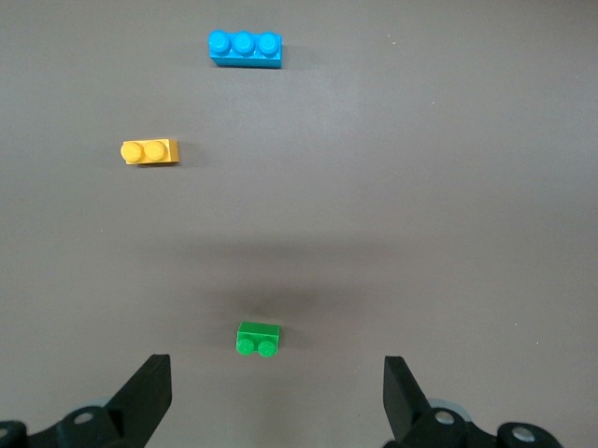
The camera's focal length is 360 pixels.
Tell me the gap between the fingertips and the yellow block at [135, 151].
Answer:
approximately 41.5 centimeters
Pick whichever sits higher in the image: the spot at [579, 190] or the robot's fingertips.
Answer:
the spot at [579, 190]
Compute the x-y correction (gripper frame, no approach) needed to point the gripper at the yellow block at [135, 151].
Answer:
left by 21.2 centimeters, up by 13.6 centimeters
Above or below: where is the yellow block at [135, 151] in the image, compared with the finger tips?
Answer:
above
